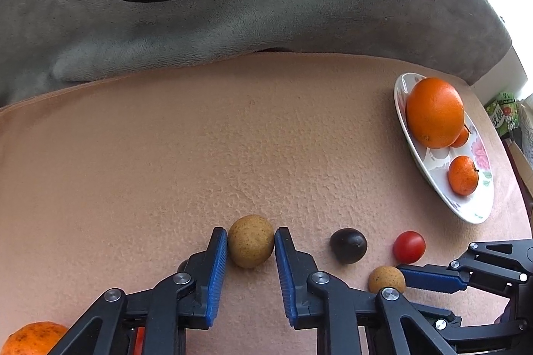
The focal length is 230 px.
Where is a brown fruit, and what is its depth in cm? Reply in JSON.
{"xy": [251, 241], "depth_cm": 11.6}
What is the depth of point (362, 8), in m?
0.13
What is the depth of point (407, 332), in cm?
5.0
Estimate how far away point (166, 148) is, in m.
0.15
